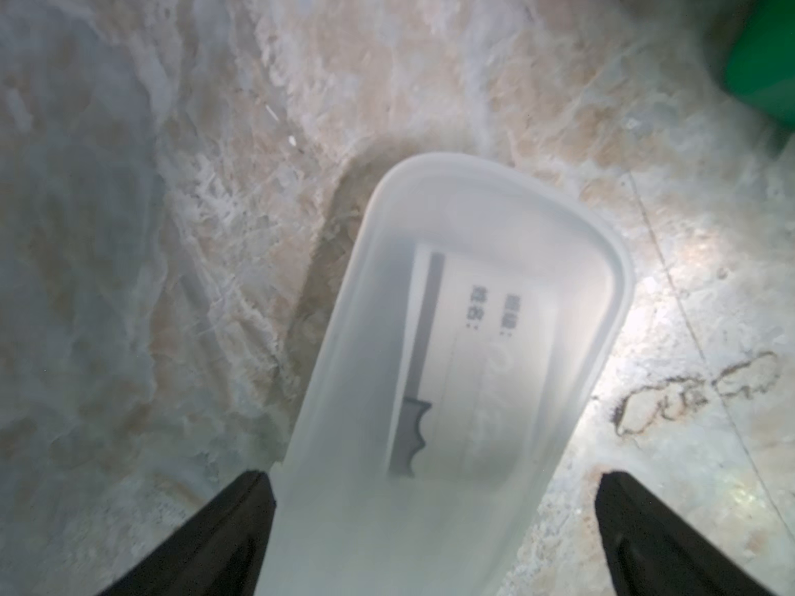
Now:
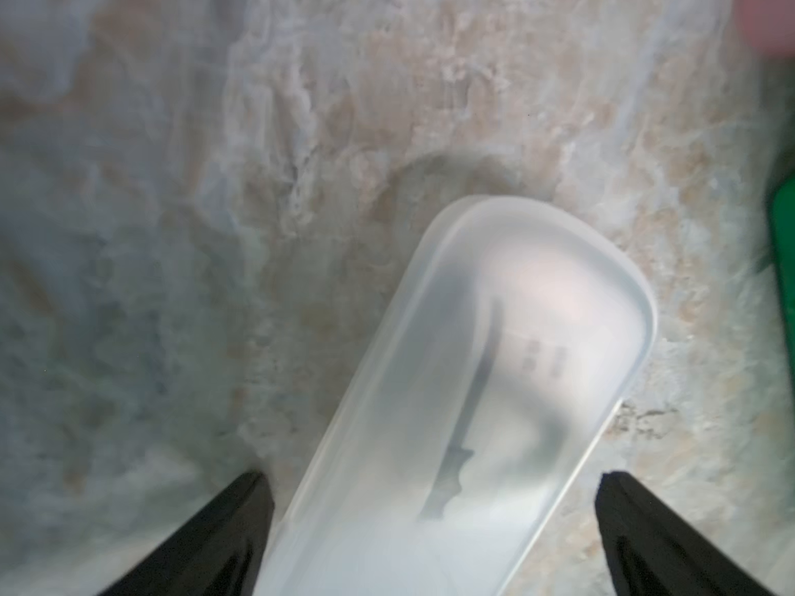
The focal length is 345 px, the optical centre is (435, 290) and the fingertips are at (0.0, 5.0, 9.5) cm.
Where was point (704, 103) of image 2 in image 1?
[564, 74]
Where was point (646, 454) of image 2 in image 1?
[758, 416]
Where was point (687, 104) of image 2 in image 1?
[545, 90]
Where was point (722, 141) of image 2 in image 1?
[613, 84]
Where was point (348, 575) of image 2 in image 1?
out of view
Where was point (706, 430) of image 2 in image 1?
out of view
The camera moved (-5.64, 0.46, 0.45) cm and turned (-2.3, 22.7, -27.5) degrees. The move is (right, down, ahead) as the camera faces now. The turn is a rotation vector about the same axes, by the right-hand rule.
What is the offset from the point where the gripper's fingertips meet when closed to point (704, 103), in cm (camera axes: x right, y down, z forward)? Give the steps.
Same point in image 1: (564, 74)
Lens distortion: small
Without the rotation = (564, 74) rotated by (2.3, -22.7, 27.5) degrees = (507, 127)
Shift in x = 507 - 704 = -197 px
Pixels from centre = 507 - 435 = 72 px
Depth = (focal length * move right - pixels from centre * move ahead) / shift = (345 * (-5.64) - 72 * 0.45) / (-197) = (-1945.8 - 32.4) / (-197) = -1978.2 / (-197) = 10.0 cm
Right of the camera ~ 7.8 cm
Down from the camera ~ -5.1 cm
From the fingertips = (right, down, depth) - fingertips = (7.8, -5.1, 10.0) - (0.0, 5.0, 9.5) = (7.8, -10.1, 0.5) cm
Between the fingers? no
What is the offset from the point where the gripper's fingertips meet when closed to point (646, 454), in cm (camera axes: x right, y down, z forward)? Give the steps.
Same point in image 1: (758, 416)
Lens distortion: small
Without the rotation = (758, 416) rotated by (2.3, -22.7, 27.5) degrees = (499, 457)
Shift in x = 499 - 646 = -147 px
Pixels from centre = 499 - 435 = 64 px
Depth = (focal length * move right - pixels from centre * move ahead) / shift = (345 * (-5.64) - 64 * 0.45) / (-147) = (-1945.8 - 28.8) / (-147) = -1974.6 / (-147) = 13.4 cm
Right of the camera ~ 8.2 cm
Down from the camera ~ 6.0 cm
From the fingertips = (right, down, depth) - fingertips = (8.2, 6.0, 13.4) - (0.0, 5.0, 9.5) = (8.2, 1.0, 3.9) cm
Between the fingers? no
